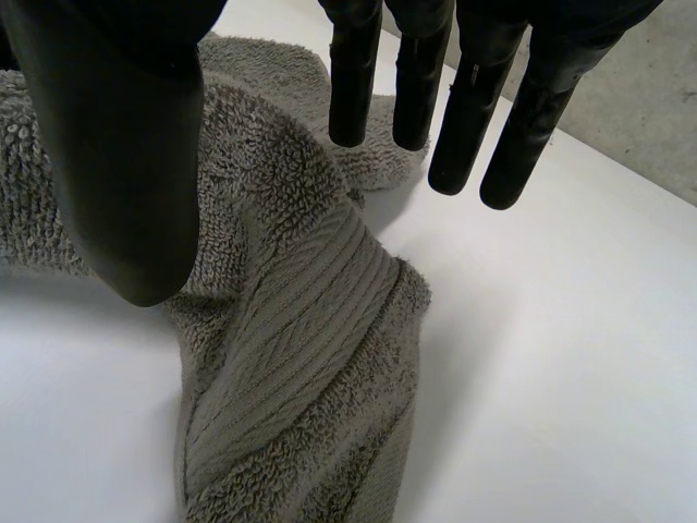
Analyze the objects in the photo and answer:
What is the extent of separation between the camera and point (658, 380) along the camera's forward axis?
0.254 meters

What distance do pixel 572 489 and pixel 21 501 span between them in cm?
20.6

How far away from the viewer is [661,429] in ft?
0.737

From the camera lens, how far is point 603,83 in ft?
1.890

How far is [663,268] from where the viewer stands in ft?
1.220

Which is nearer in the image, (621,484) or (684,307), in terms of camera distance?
(621,484)

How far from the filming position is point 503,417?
7.78 inches

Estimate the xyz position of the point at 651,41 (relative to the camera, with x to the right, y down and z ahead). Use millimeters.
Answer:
(384, -270, 532)

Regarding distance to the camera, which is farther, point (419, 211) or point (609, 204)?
point (609, 204)

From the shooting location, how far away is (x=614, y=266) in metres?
0.343

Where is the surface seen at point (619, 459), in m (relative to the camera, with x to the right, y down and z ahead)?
(0.130, 0.095, 0.201)

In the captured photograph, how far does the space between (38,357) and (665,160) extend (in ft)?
2.302

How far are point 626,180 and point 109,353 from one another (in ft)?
1.983

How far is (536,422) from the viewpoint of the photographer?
20.1cm

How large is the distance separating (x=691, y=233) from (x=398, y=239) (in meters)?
0.401

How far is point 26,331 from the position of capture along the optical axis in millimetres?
166

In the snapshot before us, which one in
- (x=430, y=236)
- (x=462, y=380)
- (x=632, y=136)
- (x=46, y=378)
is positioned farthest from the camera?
(x=632, y=136)

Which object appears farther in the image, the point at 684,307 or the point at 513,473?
the point at 684,307

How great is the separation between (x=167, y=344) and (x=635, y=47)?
65.1 cm

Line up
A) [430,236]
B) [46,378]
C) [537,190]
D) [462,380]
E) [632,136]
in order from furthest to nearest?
[632,136] > [537,190] > [430,236] > [462,380] > [46,378]

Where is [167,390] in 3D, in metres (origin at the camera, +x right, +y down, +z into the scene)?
(-0.069, 0.052, 0.166)

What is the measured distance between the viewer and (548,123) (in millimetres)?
122

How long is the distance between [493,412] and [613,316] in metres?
0.148
